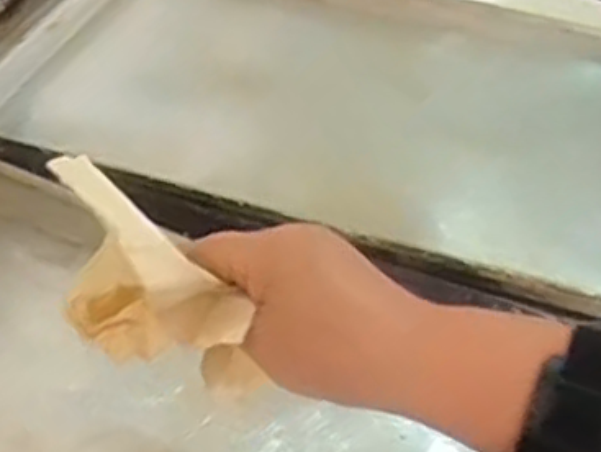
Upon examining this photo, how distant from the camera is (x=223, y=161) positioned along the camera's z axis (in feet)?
2.735

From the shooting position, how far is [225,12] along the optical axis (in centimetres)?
100.9

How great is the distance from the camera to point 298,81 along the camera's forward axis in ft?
3.018

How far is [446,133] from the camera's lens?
2.895 feet

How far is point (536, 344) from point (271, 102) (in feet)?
1.874

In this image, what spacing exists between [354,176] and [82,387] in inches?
14.46

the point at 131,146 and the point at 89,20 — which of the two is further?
the point at 89,20

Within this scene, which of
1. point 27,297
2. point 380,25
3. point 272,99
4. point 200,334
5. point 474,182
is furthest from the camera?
point 380,25

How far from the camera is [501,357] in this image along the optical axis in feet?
1.174

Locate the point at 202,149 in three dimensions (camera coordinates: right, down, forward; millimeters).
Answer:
(-84, -64, 844)

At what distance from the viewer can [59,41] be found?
3.013ft

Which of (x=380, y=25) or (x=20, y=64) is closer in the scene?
(x=20, y=64)

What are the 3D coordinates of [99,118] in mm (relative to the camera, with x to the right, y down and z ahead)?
(-176, -93, 866)

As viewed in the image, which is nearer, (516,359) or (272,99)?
(516,359)

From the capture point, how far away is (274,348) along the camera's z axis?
391mm

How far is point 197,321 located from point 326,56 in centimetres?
57.8

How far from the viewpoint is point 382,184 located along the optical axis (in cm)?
81.8

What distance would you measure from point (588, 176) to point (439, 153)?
0.128m

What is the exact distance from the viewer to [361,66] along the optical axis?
3.103ft

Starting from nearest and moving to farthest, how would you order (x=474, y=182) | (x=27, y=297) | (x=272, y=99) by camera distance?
(x=27, y=297)
(x=474, y=182)
(x=272, y=99)

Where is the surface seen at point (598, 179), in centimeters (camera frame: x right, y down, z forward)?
(25.3, -3.9, 84.0)

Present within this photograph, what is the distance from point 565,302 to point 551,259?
0.268 feet

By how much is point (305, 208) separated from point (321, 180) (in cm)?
3.9
